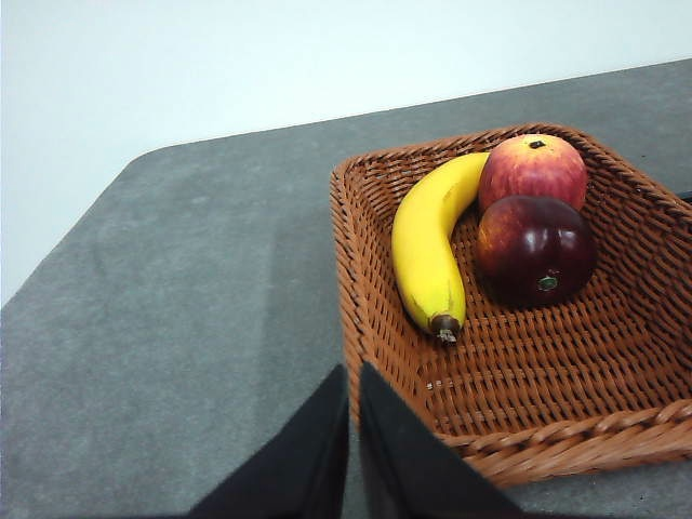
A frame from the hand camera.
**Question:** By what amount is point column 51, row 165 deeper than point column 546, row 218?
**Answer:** 17.1 in

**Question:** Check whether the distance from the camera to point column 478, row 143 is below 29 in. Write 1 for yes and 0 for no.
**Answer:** 1

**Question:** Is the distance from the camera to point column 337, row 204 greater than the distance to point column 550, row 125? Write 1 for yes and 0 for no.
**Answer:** 0

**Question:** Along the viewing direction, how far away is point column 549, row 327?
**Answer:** 11.1 in

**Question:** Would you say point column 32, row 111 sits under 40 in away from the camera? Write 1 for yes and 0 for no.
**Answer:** 1

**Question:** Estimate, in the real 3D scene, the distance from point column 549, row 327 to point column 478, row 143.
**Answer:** 6.7 in

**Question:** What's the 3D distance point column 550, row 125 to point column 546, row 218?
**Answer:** 6.0 in

